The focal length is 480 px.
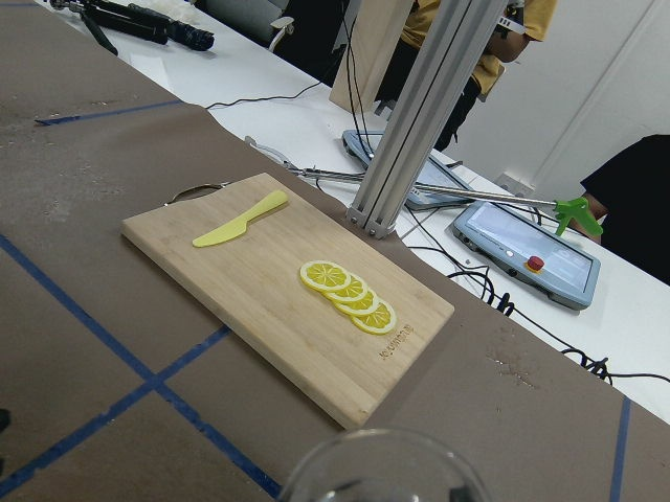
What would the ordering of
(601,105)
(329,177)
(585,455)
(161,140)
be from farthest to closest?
(601,105) > (329,177) > (161,140) > (585,455)

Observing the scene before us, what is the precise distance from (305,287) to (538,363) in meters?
0.311

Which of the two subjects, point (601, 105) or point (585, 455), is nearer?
point (585, 455)

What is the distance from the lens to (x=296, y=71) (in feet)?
4.758

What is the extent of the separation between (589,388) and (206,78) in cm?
104.6

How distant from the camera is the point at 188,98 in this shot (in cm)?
107.1

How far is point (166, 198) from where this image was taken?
1.997 ft

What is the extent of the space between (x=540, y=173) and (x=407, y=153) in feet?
6.574

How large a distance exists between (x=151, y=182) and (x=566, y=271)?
798 millimetres

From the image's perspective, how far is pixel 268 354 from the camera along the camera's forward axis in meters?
0.461

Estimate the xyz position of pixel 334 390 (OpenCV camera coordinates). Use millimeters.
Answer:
(-2, 130, 445)

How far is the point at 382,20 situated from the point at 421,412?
1.035 m

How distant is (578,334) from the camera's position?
0.870 meters

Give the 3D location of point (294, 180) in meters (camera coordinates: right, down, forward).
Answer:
(-0.063, -0.106, 0.740)

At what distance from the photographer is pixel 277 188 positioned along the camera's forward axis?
0.676m

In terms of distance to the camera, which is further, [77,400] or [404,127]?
[404,127]

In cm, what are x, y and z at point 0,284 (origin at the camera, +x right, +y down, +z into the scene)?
(-30.1, 3.2, 43.3)

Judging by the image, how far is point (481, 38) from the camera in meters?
0.525

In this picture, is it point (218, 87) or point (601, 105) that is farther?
point (601, 105)

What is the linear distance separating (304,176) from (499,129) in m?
1.744

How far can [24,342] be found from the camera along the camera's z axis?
1.309 ft

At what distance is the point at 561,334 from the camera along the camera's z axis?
852mm

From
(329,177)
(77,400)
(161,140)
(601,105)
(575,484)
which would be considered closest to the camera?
(77,400)
